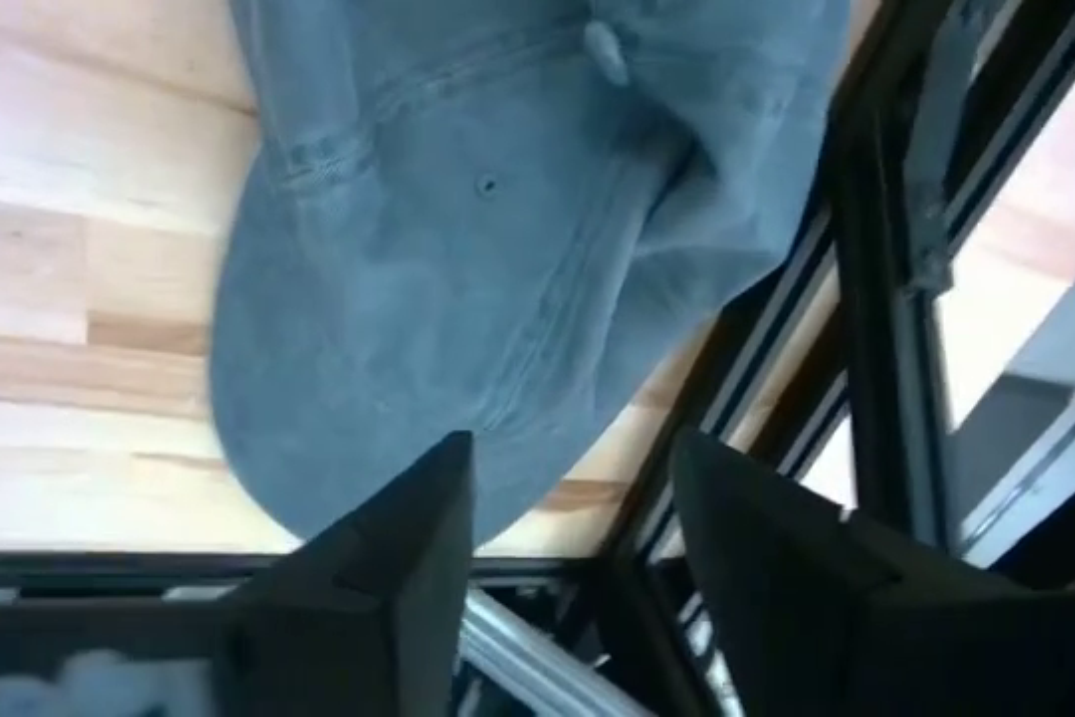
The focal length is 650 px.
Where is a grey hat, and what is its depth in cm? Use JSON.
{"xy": [494, 239], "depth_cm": 18.9}
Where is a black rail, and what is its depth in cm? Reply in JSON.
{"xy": [890, 299], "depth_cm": 23.2}
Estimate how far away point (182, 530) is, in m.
0.271
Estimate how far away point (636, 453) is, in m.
0.339
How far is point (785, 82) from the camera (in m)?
0.174
